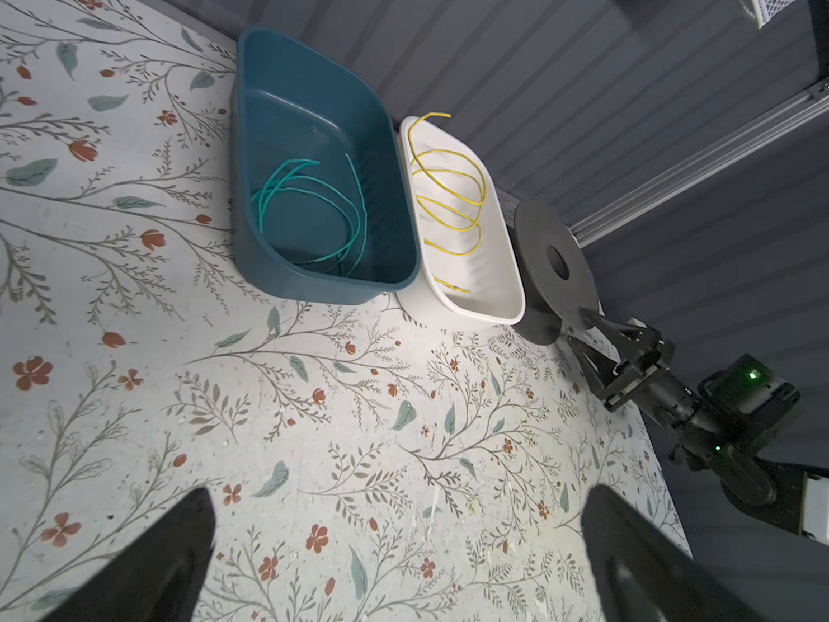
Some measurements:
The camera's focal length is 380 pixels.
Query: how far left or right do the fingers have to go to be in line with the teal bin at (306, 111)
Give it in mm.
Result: Left by 97 mm
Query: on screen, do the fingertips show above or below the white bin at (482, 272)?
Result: Below
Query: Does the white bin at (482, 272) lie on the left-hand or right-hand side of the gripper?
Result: Right
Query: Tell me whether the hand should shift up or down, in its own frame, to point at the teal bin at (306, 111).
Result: Up
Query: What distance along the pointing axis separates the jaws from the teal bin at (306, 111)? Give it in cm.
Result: ~39.9 cm
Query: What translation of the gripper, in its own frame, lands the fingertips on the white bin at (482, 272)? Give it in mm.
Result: Right by 116 mm, then down by 114 mm, then forward by 395 mm
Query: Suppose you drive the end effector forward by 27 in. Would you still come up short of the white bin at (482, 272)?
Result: No
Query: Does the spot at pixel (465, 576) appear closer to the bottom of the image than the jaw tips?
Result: Yes
